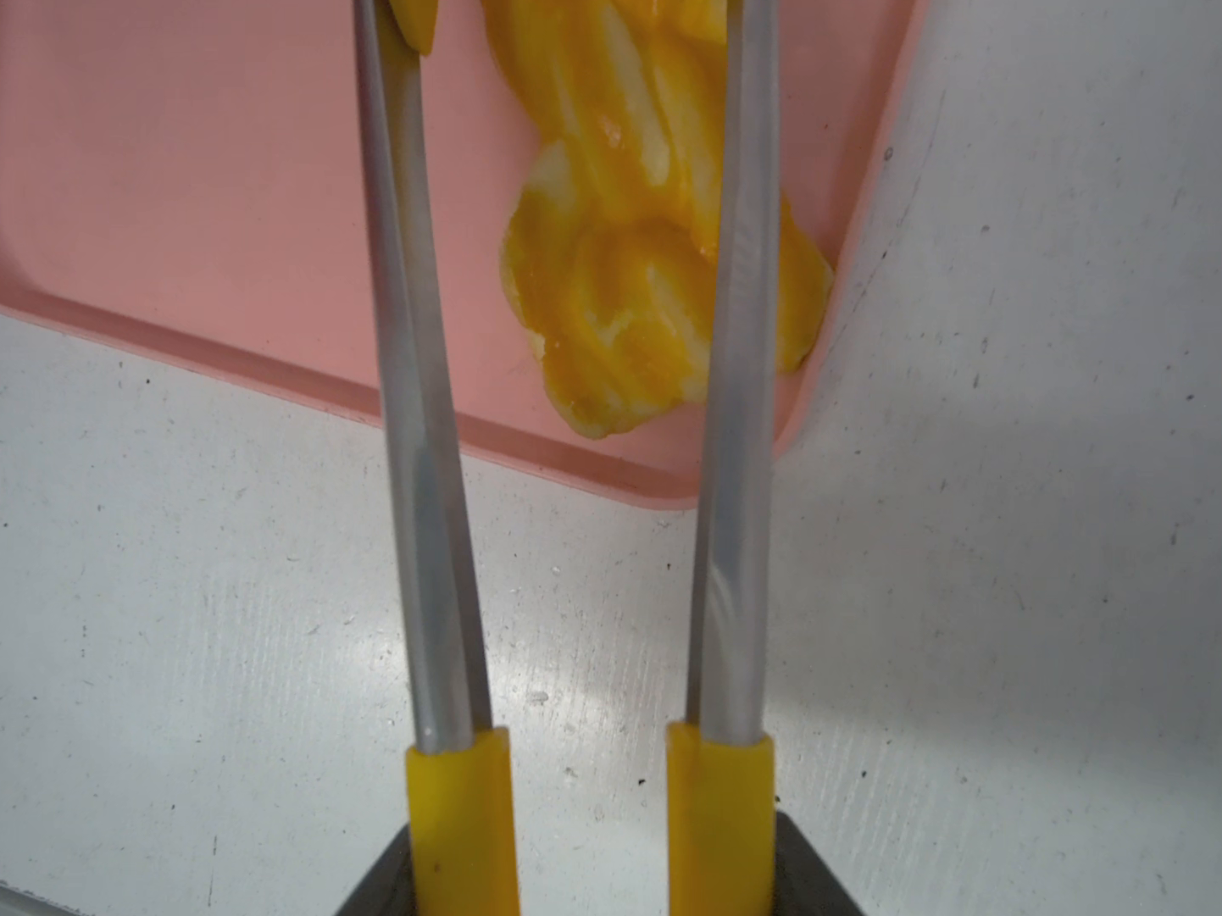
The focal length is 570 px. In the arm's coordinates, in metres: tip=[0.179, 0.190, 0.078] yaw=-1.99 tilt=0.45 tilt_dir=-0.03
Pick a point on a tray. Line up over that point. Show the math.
Tray: at (152, 194)
Where the gripper would land: (608, 688)
Gap right in the image: about -0.138 m
Gap up in the image: about 0.135 m
Image right, in the arm's axes = (cos(yaw), sin(yaw)) = (cos(-1.99), sin(-1.99)) = (-0.407, -0.913)
Image up, in the arm's axes = (-sin(yaw), cos(yaw)) = (0.913, -0.407)
Move = gap right * image right + gap up * image up = -0.138 * (-0.407, -0.913) + 0.135 * (0.913, -0.407) = (0.179, 0.071) m
Goal = tip + move = (0.179, 0.190) + (0.179, 0.071) = (0.358, 0.261) m
Length of the move = sqrt(0.179^2 + 0.071^2) = 0.193 m
Lined up to begin with (within 0.02 m)? 0.193 >= 0.02, so no
